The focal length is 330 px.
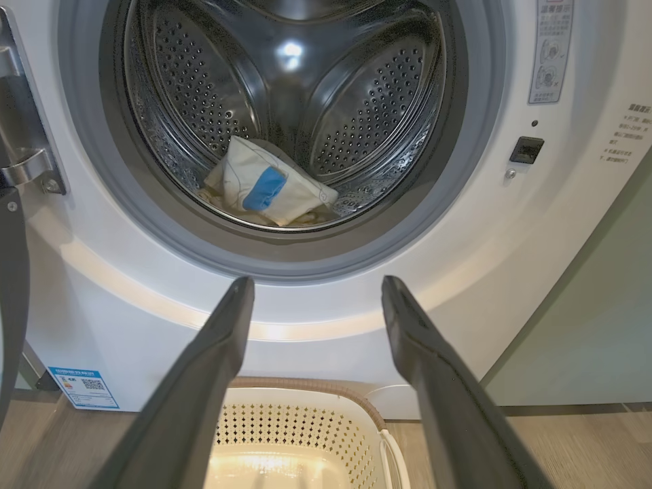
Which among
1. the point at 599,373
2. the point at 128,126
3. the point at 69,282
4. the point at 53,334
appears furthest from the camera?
the point at 599,373

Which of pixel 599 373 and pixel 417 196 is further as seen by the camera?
pixel 599 373

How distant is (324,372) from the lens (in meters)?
0.43

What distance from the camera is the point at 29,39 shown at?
196mm

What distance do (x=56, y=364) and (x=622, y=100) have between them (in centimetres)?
63.1

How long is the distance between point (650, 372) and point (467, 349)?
1.078ft

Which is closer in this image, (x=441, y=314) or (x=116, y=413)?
(x=441, y=314)

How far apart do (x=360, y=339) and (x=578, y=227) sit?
0.24 meters

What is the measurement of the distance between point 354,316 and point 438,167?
0.19 meters

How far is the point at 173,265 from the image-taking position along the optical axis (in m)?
0.32

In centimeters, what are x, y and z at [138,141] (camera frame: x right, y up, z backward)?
(-16.4, 9.0, -28.1)

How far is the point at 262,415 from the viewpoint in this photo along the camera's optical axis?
1.489 feet

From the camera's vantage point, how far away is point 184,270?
32.7 cm

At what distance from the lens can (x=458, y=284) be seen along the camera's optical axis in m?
0.34

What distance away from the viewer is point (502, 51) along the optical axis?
0.22 metres

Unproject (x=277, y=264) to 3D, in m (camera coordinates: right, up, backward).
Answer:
(-0.050, -0.021, -0.338)

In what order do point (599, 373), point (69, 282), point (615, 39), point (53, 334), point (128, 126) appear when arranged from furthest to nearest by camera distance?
point (599, 373) > point (53, 334) > point (69, 282) > point (128, 126) > point (615, 39)

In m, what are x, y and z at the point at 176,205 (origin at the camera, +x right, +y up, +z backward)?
(-0.144, 0.037, -0.314)

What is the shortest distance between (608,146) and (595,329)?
0.852ft

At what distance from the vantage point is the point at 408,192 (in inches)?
12.48

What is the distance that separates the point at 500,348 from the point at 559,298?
9.5cm

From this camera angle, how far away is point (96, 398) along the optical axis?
0.46 metres

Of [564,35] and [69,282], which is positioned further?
[69,282]
